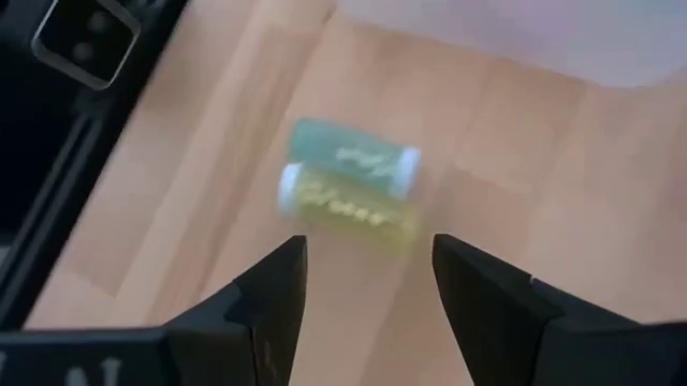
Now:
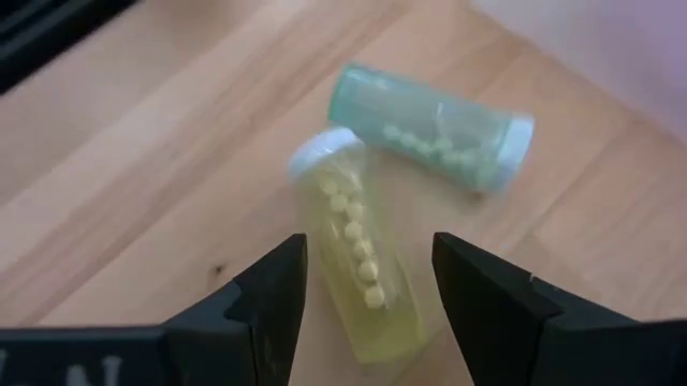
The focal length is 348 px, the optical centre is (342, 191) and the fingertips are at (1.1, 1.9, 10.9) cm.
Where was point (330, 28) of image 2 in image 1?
[272, 77]
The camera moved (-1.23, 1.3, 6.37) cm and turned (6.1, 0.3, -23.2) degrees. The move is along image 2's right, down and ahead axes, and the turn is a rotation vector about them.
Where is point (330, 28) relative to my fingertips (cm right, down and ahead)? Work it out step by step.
Match in image 1: (272, 77)
Lens distortion: small
Without the rotation = (272, 77) rotated by (-6.1, -0.3, 23.2) degrees = (314, 98)
Shift in y = 98 − 28 = 70 px
Pixels from centre = 98 − 191 = -93 px
Depth = (focal length × move down − pixels from centre × move ahead) / shift = (348 × 1.3 − (-93) × 6.37) / 70 = (452.4 − (-592.41)) / 70 = 1044.81 / 70 = 14.9 cm
Right of the camera = (x − centre x) × depth / focal length = (330 − 342) × 14.9 / 348 = -0.5 cm
Down from the camera = (y − centre y) × depth / focal length = (28 − 191) × 14.9 / 348 = -7.0 cm
Offset = (right, down, depth) − fingertips = (-0.5, -7.0, 14.9) − (1.1, 1.9, 10.9) = (-1.6, -8.9, 4.0) cm
Between the fingers? no
